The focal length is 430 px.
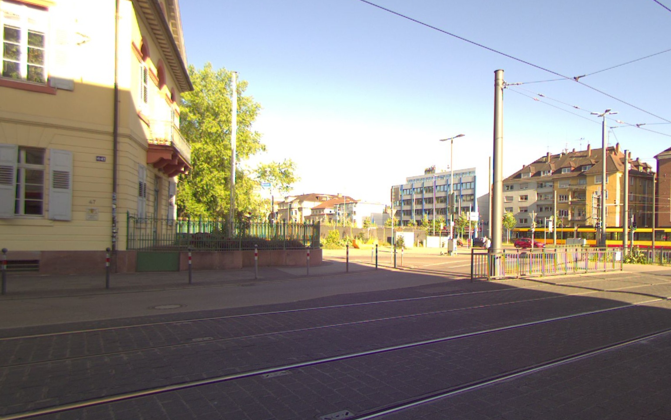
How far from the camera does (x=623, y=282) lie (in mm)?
11772

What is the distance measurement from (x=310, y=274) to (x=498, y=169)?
6919 millimetres

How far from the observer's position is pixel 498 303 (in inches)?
316

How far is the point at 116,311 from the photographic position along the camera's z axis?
7844 millimetres

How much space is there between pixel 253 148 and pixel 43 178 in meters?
41.2

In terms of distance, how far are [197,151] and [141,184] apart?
124 ft

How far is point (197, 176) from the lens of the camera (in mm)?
53386

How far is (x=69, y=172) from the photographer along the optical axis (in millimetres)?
13913

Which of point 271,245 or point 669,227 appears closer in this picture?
point 271,245

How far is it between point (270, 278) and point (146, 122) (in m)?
8.39

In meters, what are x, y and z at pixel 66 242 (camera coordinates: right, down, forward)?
(-8.15, 0.96, 13.84)

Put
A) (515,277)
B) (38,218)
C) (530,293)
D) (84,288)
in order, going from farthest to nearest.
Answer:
(38,218) > (515,277) > (84,288) > (530,293)

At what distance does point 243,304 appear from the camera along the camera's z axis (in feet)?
26.4

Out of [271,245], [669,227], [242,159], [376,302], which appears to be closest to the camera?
[376,302]

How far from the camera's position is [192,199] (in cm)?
5640

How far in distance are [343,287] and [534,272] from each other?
715 centimetres

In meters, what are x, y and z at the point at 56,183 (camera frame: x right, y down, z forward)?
(-8.31, -0.74, 13.71)

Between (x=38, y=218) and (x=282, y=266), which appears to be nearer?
(x=38, y=218)

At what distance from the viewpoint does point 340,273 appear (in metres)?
14.9

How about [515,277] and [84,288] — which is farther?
[515,277]

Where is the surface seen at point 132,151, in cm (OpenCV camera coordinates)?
(-693, -190, 1559)

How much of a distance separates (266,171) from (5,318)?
180 ft

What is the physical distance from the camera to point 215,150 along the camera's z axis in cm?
5286
